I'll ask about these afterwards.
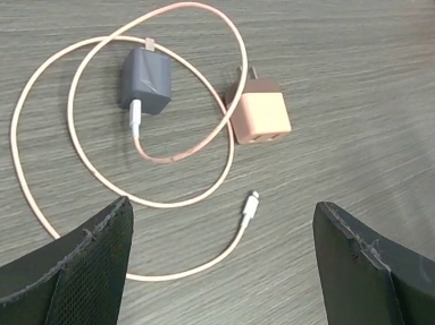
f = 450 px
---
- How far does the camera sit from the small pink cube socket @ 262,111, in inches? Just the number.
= 13.1
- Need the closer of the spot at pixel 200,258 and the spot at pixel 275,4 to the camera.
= spot at pixel 200,258
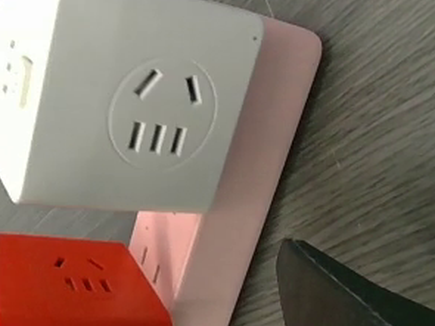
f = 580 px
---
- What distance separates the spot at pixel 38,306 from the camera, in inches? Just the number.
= 6.6
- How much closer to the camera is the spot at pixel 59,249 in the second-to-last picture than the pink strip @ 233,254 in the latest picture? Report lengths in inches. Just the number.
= 3.7
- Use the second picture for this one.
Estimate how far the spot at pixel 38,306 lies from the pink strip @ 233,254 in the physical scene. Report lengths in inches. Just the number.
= 2.6
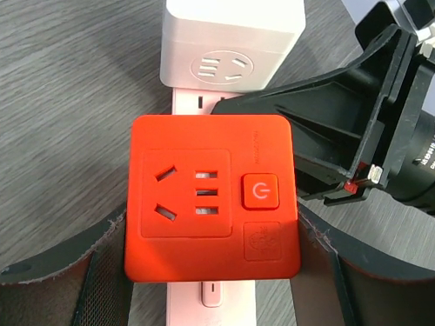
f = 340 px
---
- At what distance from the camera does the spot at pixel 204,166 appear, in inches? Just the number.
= 4.8
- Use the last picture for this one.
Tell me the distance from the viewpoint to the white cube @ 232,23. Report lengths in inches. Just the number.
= 5.5
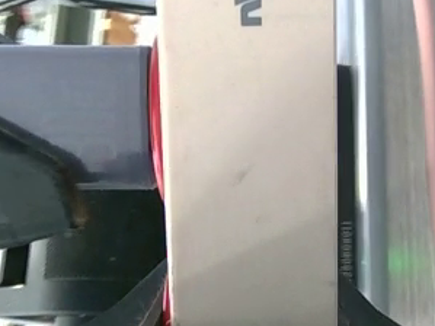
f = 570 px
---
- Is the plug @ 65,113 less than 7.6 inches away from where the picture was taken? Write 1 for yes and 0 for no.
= 1
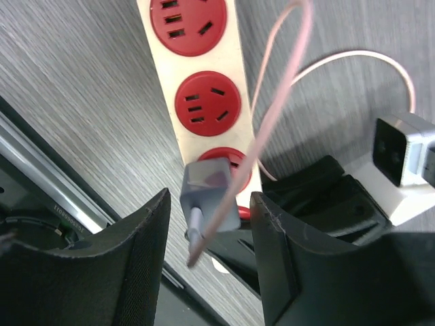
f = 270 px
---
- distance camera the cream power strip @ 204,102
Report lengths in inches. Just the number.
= 5.5
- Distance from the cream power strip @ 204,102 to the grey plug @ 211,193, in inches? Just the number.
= 1.9
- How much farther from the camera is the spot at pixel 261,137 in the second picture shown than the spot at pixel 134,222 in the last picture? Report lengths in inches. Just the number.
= 3.4
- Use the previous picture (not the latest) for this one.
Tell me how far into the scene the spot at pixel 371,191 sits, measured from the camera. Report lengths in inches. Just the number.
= 10.0
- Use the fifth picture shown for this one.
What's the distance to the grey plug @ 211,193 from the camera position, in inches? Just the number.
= 5.2
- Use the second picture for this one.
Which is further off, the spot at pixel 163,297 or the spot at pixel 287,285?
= spot at pixel 163,297
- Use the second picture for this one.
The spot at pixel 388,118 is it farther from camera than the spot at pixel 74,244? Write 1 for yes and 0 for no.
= 0
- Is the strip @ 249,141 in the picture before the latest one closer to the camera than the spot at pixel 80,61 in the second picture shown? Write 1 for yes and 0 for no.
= 1
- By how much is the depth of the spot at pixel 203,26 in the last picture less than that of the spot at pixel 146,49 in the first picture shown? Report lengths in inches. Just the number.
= 7.2
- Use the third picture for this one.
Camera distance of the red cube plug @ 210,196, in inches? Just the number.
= 4.7
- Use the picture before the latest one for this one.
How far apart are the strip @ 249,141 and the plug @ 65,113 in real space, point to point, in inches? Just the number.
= 1.7
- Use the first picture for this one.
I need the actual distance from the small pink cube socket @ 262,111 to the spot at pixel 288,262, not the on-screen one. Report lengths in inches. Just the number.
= 4.5
